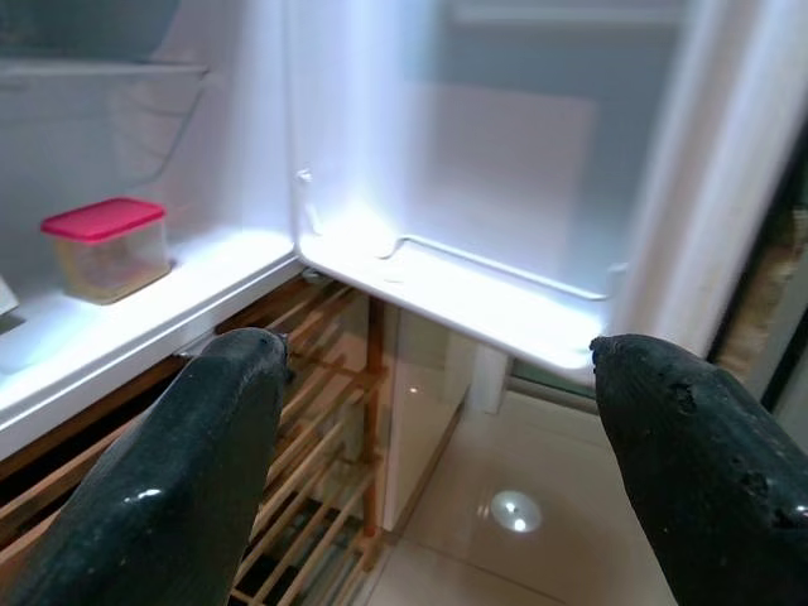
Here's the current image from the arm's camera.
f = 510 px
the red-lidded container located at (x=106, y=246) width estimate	92 millimetres
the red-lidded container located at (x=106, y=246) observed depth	411 millimetres
